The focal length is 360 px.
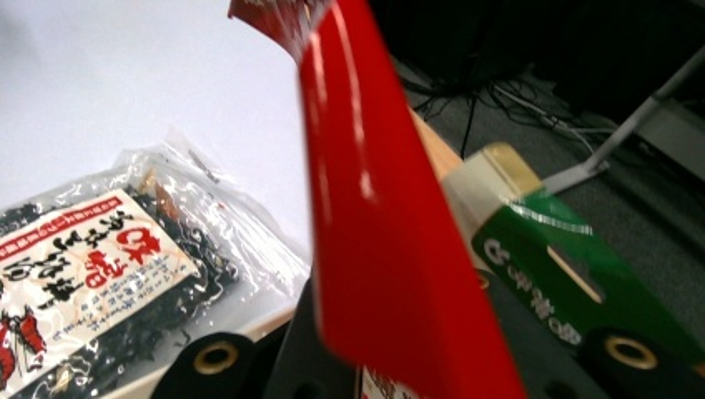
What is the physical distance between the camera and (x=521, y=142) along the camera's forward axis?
1587 mm

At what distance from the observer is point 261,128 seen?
37.5 cm

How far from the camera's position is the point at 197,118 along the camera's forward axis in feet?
1.206

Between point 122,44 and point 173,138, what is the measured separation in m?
0.172

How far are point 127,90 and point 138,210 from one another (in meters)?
0.177

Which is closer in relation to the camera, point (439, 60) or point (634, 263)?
point (634, 263)

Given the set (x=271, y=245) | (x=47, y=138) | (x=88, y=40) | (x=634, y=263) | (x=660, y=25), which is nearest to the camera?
(x=271, y=245)

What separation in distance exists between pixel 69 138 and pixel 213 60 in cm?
18.1

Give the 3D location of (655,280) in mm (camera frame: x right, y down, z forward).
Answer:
(1047, 272, 1230)

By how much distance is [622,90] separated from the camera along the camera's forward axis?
164.6 cm

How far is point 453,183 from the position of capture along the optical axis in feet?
0.533

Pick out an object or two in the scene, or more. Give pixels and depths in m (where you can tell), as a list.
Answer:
- red packet (391,241)
- green carton (572,276): 0.128 m

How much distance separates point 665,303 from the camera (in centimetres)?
117.4

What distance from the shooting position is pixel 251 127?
1.227 feet

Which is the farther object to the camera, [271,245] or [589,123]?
[589,123]

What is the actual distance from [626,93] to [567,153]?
407mm

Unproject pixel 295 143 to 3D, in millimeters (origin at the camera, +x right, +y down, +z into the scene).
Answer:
(-57, -59, 370)

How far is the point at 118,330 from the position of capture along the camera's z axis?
0.214 m
